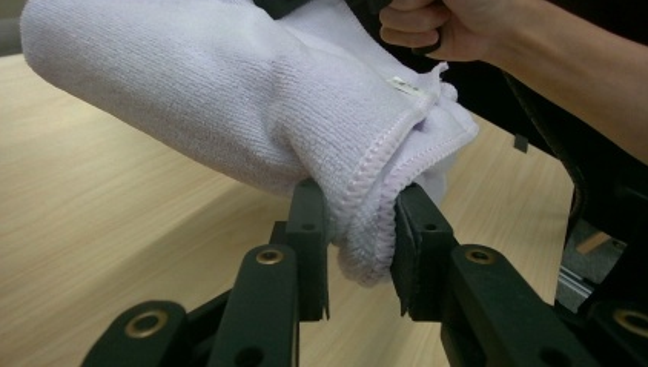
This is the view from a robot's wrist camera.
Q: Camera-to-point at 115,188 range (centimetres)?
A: Estimated at 28.5 cm.
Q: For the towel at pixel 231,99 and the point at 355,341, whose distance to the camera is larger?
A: That would be the point at 355,341.
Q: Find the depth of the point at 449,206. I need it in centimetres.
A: It's roughly 37.6 cm from the lens.
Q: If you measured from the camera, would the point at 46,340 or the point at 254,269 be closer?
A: the point at 254,269
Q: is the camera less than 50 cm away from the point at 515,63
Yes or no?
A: yes
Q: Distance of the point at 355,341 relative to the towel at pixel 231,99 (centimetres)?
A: Estimated: 20.5 cm.
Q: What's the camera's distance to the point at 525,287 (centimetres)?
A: The point at 525,287 sits about 6.0 cm away.
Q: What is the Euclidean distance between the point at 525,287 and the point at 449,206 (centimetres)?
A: Close to 33.3 cm.
